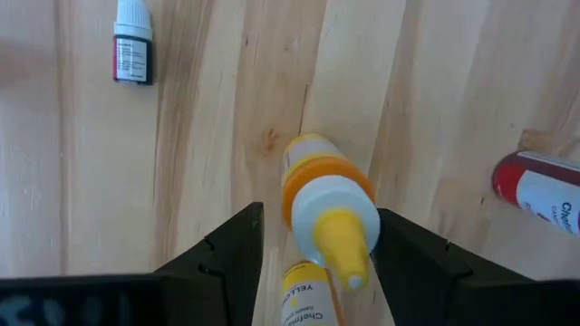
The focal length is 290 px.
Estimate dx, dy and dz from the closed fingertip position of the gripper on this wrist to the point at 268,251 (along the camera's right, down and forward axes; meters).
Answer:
(-0.026, 0.037, 0.085)

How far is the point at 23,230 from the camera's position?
18.5 centimetres

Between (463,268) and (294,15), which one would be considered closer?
(463,268)

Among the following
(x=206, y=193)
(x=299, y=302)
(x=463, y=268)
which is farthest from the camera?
(x=206, y=193)

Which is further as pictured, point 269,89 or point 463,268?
point 269,89

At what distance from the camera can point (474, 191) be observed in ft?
0.619

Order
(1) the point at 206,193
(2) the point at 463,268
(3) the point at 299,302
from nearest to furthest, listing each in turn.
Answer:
(2) the point at 463,268 < (3) the point at 299,302 < (1) the point at 206,193

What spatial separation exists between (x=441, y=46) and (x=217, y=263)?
0.171 m

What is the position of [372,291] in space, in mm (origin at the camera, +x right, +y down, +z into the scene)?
(56, 88, 206)

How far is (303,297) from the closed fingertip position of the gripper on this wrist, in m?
0.075

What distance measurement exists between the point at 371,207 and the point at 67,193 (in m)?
0.189

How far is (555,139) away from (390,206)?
0.111 m

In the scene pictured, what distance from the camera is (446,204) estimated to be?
0.190 m

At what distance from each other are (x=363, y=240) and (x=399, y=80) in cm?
12.5

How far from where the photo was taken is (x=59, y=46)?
0.160m

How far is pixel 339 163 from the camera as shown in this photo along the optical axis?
10.0cm

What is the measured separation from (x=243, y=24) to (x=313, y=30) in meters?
0.039

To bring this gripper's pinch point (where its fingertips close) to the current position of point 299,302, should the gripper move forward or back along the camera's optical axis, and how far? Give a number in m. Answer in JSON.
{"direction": "forward", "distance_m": 0.051}

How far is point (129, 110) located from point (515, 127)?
23.3cm

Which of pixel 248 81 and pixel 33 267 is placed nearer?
pixel 248 81

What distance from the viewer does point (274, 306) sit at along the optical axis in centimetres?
20.5

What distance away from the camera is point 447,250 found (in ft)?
0.233

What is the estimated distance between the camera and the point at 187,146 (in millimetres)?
176

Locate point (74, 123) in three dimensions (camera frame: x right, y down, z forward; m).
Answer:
(-0.128, -0.025, 0.170)

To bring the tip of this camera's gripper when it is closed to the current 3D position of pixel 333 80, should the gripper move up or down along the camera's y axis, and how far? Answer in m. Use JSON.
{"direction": "up", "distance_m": 0.069}

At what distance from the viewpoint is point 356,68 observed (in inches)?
6.62

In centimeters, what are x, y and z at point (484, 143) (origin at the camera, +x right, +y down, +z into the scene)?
(11.9, -1.4, 18.1)
